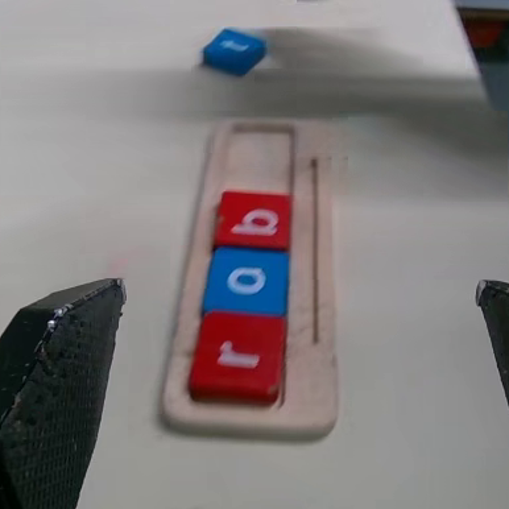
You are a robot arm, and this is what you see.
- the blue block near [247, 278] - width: 3.1 cm
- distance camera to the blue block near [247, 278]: 20.2 cm
